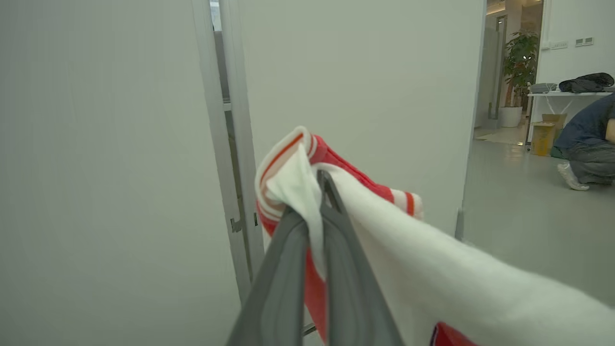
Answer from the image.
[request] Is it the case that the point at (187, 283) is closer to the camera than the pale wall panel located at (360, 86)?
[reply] yes
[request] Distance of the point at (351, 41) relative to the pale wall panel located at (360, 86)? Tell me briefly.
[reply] Looks like 118 millimetres.
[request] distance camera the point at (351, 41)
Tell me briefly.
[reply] Estimated at 611 millimetres.
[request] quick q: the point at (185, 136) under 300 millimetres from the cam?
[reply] no
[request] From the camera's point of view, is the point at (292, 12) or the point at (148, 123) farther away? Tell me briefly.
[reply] The farther one is the point at (292, 12).
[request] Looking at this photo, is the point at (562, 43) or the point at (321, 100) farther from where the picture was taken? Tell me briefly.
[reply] The point at (562, 43) sits farther back.
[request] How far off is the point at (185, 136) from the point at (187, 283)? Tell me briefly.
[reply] Just about 328 millimetres.
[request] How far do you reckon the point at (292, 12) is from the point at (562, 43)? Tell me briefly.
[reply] That's roughly 3624 millimetres.
